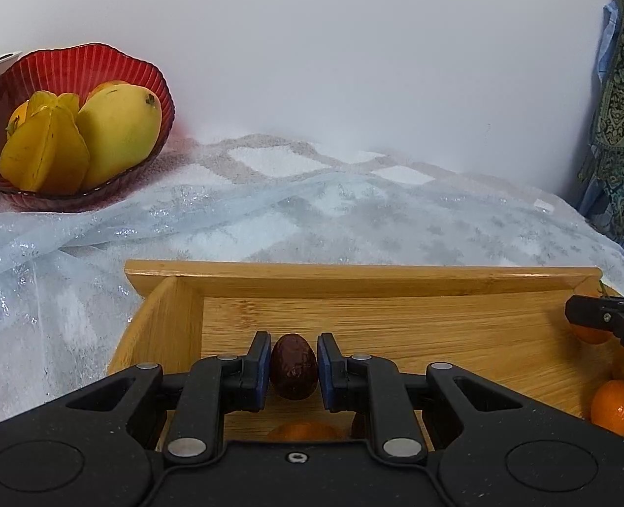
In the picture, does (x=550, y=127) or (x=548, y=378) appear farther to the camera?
(x=550, y=127)

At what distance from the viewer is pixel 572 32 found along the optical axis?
41.7cm

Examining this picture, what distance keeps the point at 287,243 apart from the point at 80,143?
179mm

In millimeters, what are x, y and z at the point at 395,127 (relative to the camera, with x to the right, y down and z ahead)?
(124, -184, 507)

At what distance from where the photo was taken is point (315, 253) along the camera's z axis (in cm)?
26.1

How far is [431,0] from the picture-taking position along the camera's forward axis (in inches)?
15.32

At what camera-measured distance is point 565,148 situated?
566mm

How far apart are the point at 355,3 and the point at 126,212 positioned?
378 millimetres

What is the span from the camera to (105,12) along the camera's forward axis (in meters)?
0.331

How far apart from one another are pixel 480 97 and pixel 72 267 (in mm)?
564

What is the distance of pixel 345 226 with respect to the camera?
0.985 feet

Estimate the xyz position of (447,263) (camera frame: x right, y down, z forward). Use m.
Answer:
(0.110, 0.008, 0.282)

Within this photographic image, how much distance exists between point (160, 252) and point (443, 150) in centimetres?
46.8

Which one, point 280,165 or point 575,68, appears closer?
point 280,165

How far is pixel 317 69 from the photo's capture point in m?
0.438

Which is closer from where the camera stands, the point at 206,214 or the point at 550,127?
the point at 206,214

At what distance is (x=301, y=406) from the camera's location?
0.484ft

